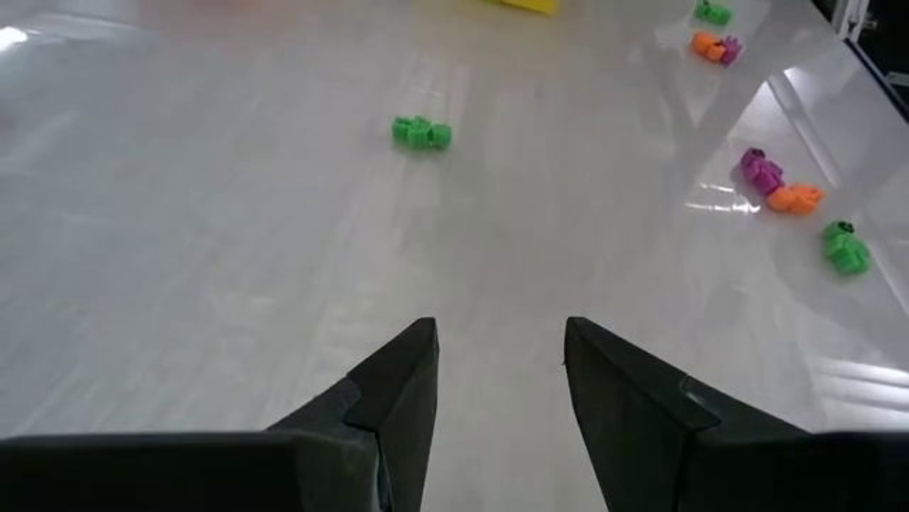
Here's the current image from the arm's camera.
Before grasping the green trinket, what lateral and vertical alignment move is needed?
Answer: Left: 32 mm / up: 33 mm.
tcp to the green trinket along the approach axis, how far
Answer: 173 mm.
